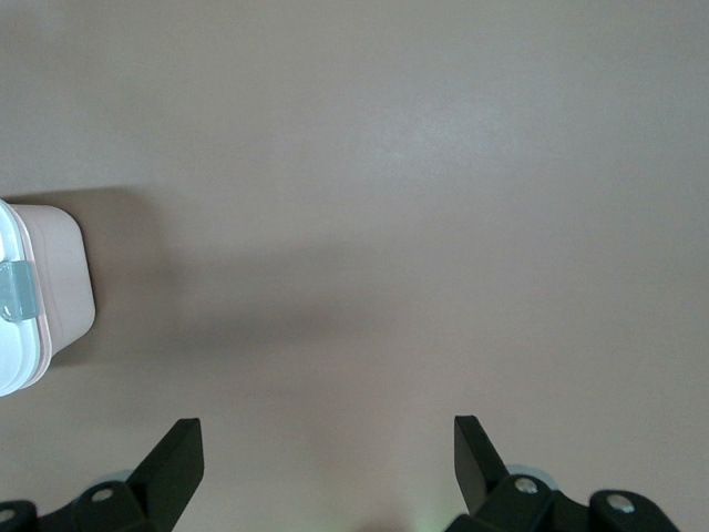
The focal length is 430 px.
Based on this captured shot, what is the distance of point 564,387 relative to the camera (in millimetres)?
640

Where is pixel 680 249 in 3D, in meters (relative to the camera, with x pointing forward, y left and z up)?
(0.594, -0.453, 0.025)

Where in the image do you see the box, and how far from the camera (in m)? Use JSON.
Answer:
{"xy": [50, 277], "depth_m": 0.523}

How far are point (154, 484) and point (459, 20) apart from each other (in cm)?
60.4

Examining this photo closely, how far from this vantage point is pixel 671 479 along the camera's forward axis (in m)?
0.66

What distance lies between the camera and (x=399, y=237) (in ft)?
1.99

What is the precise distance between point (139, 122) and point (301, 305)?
34.0 centimetres

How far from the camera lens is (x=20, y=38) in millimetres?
570

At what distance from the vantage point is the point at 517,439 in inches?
25.97

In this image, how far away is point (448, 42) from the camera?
554mm

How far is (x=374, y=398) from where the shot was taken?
0.66m

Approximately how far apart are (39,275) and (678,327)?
85.3cm

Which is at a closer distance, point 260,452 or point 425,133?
point 425,133

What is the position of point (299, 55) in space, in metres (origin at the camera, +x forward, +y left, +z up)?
(0.563, 0.076, 0.280)

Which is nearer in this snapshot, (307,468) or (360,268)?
(360,268)

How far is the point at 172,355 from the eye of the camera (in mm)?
653

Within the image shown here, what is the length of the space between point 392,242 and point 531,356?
0.879ft
